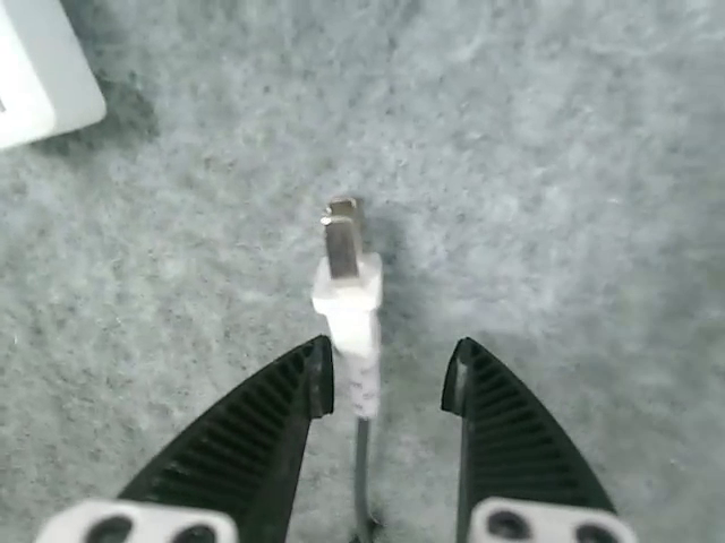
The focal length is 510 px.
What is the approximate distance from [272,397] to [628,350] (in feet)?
0.274

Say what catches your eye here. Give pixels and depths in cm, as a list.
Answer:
- white two-prong plug (349, 284): 11.2 cm

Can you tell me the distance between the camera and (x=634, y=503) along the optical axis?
145 mm

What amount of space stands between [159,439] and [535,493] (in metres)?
0.121

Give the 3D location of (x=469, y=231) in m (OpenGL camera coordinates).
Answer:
(0.022, 0.009, -0.115)

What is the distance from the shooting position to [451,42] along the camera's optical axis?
0.098 metres

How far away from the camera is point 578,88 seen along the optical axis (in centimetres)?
9.9

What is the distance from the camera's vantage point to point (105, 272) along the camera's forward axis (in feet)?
0.434

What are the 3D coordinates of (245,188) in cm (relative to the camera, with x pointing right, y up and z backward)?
(-2.9, 1.9, -11.7)

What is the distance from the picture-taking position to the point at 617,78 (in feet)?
0.318

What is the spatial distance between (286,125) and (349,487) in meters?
0.110

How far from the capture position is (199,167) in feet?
0.381

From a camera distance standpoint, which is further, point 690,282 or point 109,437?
point 109,437

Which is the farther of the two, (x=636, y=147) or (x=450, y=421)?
(x=450, y=421)

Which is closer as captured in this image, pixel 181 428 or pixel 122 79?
pixel 122 79

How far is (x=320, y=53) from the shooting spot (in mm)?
102

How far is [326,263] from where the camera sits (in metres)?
0.117
